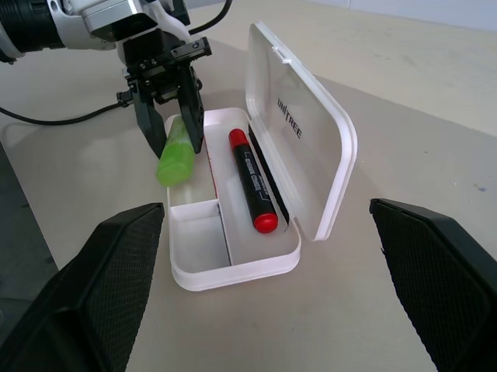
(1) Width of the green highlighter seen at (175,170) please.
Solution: About 2.5 cm.
